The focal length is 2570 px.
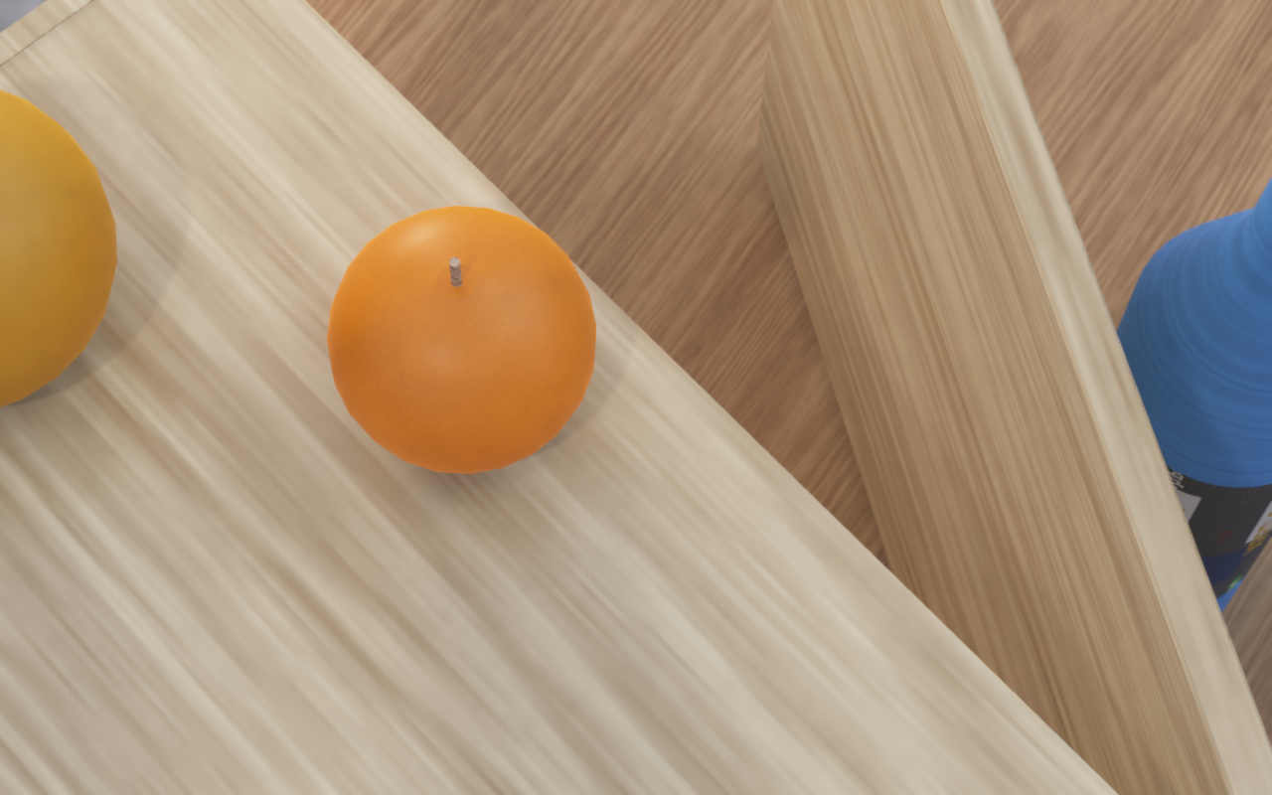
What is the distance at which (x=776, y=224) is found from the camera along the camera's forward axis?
1.009 m

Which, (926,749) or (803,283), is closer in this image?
(926,749)

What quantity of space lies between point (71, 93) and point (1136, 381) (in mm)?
329

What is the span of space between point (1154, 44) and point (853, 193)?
238mm

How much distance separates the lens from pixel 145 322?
2.172 ft

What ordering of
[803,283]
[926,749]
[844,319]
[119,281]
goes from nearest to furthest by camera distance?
[926,749], [119,281], [844,319], [803,283]

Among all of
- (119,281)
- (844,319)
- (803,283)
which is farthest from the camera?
(803,283)

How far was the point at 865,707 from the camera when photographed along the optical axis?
621mm

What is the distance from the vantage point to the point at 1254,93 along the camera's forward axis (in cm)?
103.8

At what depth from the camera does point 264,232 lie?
67.4 cm

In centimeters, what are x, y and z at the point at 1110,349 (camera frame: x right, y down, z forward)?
(12.3, -1.2, 66.3)

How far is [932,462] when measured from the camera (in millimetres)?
842

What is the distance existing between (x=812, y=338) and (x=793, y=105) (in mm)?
101

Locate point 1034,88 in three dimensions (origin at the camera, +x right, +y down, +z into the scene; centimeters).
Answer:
(16.1, -12.5, 103.7)

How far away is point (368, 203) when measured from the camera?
67.8 cm

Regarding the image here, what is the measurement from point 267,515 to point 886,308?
28.6cm

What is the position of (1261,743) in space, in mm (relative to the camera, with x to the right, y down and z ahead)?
(151, 83, 619)

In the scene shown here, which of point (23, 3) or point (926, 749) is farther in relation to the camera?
point (23, 3)

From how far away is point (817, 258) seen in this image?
0.952 meters

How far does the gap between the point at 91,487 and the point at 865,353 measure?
1.129ft

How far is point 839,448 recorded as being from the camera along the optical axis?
96.9 centimetres

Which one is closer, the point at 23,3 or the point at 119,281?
the point at 119,281

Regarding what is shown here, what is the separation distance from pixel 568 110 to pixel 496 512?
0.414 m
